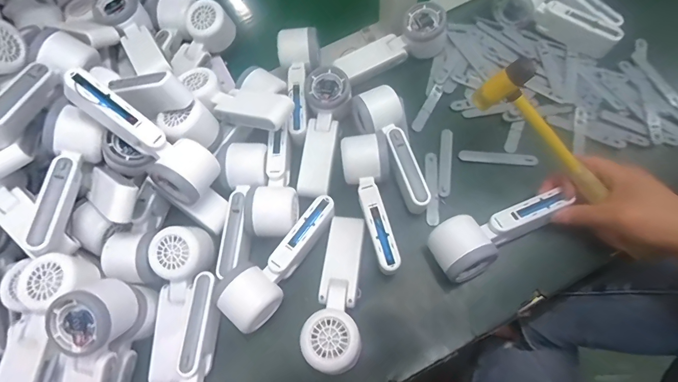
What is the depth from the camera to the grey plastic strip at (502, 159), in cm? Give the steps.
Edges: (457, 155), (538, 161)
Actual span across the line of sight: about 10.2 cm
Span in the image = sqrt((538 - 457)^2 + (161 - 155)^2) = 81 px
Focal length: about 380 px
Distance from the camera = focal length * actual span / span in the image = 380 * 10.2 / 81 = 47.9 cm
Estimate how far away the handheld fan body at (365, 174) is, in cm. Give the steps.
Edges: (369, 134), (386, 274)
Actual span across the line of sight: about 16.4 cm
Span in the image = sqrt((386 - 369)^2 + (274 - 134)^2) = 141 px
Distance from the camera = focal length * actual span / span in the image = 380 * 16.4 / 141 = 44.2 cm
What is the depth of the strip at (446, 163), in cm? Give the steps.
Edges: (447, 129), (443, 197)
Actual span across the line of sight: about 8.7 cm
Span in the image = sqrt((447 - 443)^2 + (197 - 129)^2) = 68 px
Distance from the camera = focal length * actual span / span in the image = 380 * 8.7 / 68 = 48.6 cm
